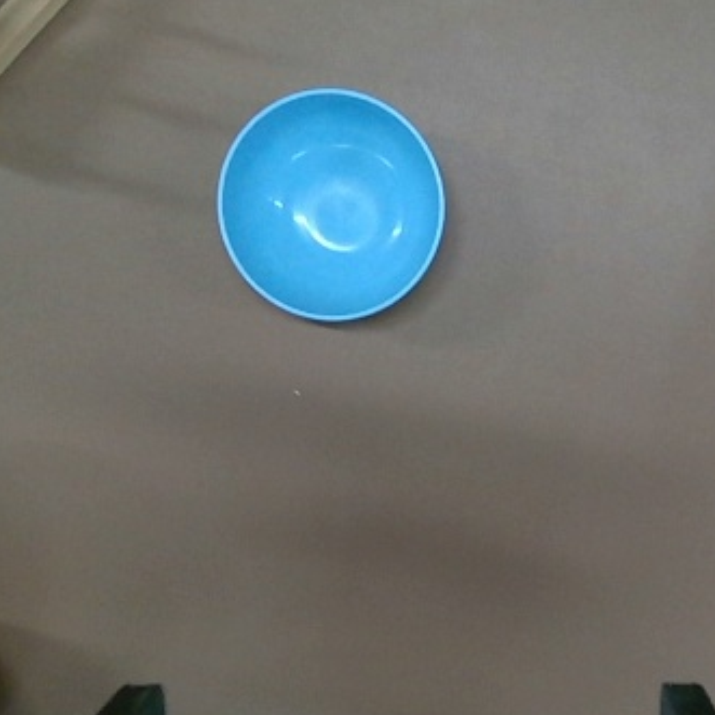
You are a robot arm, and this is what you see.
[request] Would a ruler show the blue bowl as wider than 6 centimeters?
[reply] Yes
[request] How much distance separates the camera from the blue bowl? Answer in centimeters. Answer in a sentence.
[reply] Measured from the camera, the blue bowl is 52.5 centimeters away.
